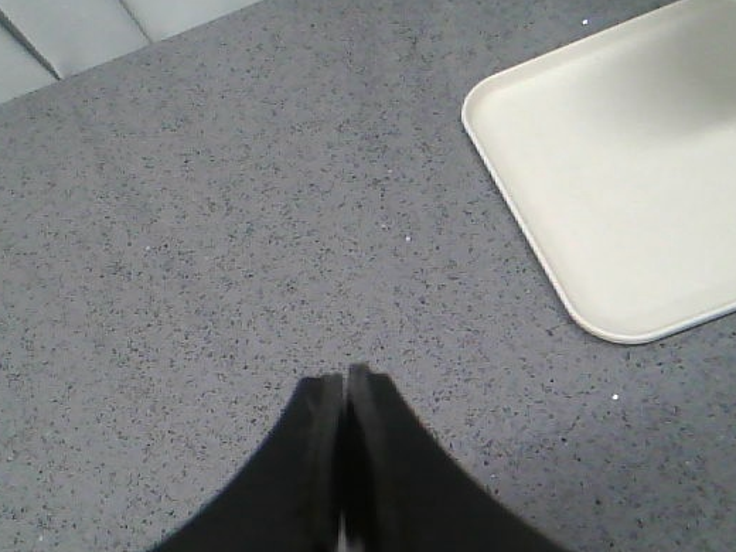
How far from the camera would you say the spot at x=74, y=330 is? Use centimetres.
47.3 centimetres
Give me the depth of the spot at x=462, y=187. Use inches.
18.2 inches
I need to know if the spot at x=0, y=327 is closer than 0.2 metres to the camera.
No
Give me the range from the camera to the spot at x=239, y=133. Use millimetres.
536 millimetres
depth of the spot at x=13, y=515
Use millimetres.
412 millimetres
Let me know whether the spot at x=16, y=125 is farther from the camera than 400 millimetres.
Yes
